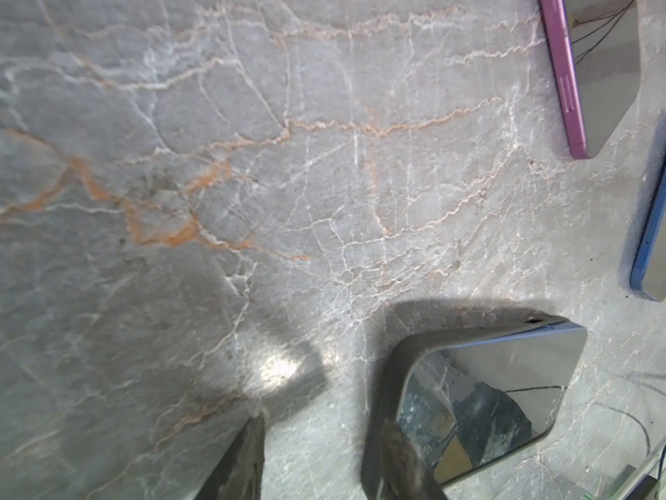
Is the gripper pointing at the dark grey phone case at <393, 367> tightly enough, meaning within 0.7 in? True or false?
false
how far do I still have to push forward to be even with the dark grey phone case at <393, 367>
Around 2.4 cm to go.
